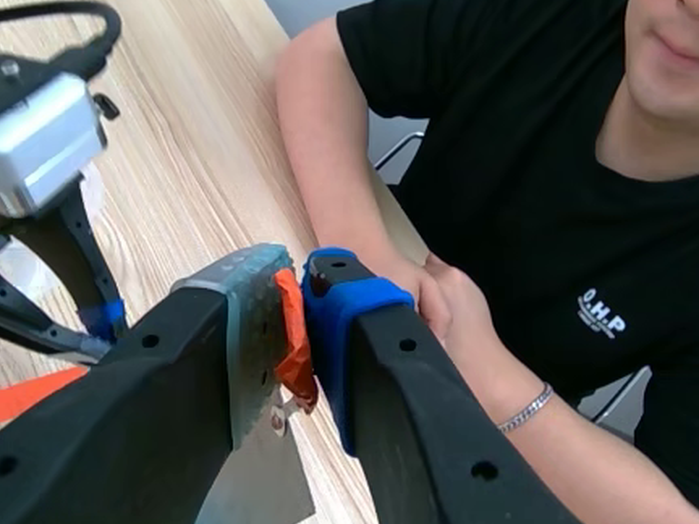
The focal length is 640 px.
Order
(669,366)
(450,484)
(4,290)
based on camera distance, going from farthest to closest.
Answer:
(669,366), (4,290), (450,484)

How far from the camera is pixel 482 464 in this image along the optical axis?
0.068 m

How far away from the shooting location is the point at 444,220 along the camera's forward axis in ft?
2.210

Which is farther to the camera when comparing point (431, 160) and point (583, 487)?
point (431, 160)

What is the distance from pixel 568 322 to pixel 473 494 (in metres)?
0.586

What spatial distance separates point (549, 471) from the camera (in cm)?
52.3

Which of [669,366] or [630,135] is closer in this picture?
[630,135]

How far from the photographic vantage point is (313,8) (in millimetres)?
936

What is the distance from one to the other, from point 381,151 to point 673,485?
1.946 feet

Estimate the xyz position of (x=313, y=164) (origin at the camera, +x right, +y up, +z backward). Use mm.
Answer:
(-33, 89, -580)

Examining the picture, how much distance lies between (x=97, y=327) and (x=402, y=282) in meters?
0.266

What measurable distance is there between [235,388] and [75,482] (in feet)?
0.139

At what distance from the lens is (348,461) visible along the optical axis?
1.539ft

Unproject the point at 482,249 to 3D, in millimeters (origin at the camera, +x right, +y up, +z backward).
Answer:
(137, 12, -650)

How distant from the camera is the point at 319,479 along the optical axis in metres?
0.450

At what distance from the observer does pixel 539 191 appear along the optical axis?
0.590m

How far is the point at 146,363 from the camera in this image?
0.269ft

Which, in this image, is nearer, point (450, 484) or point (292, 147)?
point (450, 484)

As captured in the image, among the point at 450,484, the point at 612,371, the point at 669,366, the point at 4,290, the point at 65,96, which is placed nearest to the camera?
the point at 450,484

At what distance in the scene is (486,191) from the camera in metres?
0.621

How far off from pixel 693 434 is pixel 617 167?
0.237 m

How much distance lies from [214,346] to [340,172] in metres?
0.481

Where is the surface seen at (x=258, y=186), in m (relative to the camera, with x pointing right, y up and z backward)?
(-0.083, 0.069, -0.581)
